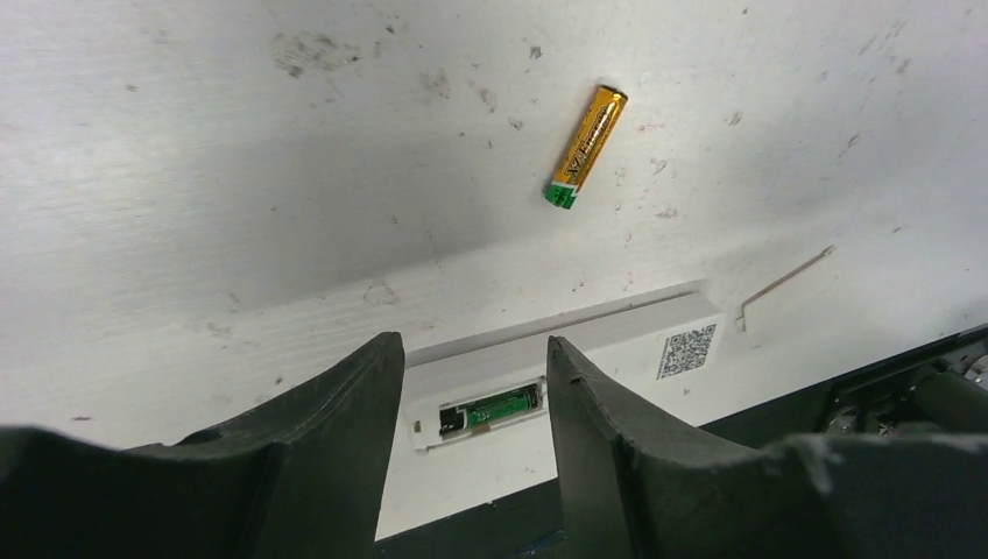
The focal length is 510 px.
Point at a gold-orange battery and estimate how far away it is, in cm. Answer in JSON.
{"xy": [608, 101], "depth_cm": 16.5}
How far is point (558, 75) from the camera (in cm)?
16.2
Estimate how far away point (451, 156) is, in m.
0.163
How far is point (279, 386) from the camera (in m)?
0.184
